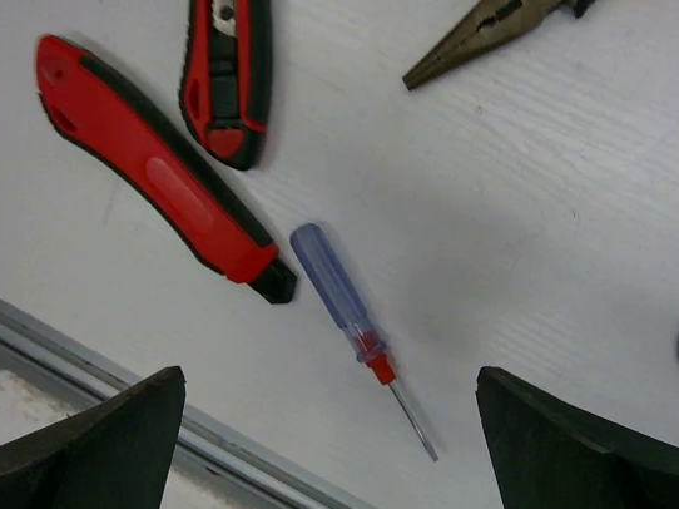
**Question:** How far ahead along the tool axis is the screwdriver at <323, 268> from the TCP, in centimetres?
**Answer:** 8.1 cm from the fingertips.

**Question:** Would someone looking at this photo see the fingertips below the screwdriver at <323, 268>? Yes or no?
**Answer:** Yes.

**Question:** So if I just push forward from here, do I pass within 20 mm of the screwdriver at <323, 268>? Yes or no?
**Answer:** no

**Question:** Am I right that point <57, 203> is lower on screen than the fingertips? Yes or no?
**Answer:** No.

